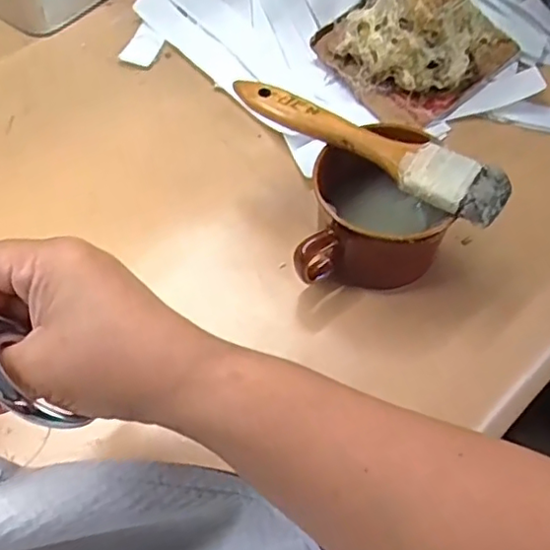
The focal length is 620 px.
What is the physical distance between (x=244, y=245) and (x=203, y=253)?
0.093 ft

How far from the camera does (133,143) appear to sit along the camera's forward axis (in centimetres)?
45.9

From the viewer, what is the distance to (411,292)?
0.396m

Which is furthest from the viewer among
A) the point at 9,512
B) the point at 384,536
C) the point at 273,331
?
the point at 273,331

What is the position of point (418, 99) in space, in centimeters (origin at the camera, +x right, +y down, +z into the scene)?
(10.8, -13.1, 48.0)

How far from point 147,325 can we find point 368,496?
102 mm

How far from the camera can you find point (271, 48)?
502 millimetres

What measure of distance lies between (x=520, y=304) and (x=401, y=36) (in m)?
0.208

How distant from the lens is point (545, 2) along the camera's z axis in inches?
21.04

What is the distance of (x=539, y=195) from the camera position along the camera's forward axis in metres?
0.425

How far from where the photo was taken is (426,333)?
1.232 feet

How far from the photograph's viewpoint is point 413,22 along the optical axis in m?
0.442

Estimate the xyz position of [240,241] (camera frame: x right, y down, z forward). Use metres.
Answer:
(-0.024, -0.022, 0.421)

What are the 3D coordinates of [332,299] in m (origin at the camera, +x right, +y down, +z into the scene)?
(0.036, 0.016, 0.394)

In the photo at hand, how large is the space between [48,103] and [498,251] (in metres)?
0.340

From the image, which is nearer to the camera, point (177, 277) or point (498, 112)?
point (177, 277)

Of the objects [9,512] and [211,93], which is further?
[211,93]

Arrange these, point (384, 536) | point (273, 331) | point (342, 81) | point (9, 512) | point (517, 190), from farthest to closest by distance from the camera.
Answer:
point (342, 81) → point (517, 190) → point (273, 331) → point (9, 512) → point (384, 536)

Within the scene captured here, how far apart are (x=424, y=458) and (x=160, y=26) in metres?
0.429

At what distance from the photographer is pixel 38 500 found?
0.252 meters

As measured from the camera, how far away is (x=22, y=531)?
0.795 ft

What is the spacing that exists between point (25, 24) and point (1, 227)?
0.636 ft

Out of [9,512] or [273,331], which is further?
[273,331]
